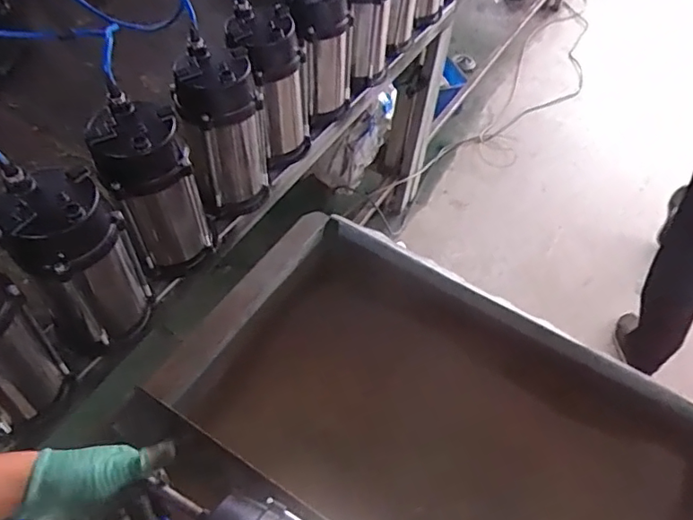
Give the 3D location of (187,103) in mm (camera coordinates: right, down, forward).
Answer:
(-229, -225, 787)

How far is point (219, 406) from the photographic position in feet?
3.248

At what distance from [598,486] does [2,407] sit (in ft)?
2.763

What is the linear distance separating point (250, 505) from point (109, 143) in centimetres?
45.5

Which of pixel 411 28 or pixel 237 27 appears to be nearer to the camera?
pixel 237 27

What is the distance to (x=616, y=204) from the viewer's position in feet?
6.675

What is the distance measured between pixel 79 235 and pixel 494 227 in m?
1.657

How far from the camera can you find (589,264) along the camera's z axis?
190.7cm

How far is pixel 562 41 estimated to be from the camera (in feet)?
8.498

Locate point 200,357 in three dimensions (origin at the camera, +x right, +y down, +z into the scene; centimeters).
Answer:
(-21.1, 14.1, 79.0)

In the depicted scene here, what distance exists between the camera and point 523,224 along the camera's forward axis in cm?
203.3

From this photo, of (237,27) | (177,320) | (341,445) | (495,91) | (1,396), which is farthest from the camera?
(495,91)

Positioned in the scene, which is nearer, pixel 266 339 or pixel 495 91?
pixel 266 339

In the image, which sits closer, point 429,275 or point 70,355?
point 70,355

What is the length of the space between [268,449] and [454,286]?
434 mm

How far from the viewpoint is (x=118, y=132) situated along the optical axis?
678mm

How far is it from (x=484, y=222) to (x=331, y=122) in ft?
3.578

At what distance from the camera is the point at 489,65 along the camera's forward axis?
2.265m

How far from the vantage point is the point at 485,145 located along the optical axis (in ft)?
7.299

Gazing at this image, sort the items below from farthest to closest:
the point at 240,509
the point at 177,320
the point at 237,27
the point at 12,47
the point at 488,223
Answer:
the point at 488,223
the point at 177,320
the point at 12,47
the point at 237,27
the point at 240,509

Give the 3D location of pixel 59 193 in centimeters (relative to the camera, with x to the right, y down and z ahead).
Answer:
(-32.5, -7.6, 61.9)

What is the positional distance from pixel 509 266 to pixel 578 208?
399 mm

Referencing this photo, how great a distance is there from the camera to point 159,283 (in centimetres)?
82.8
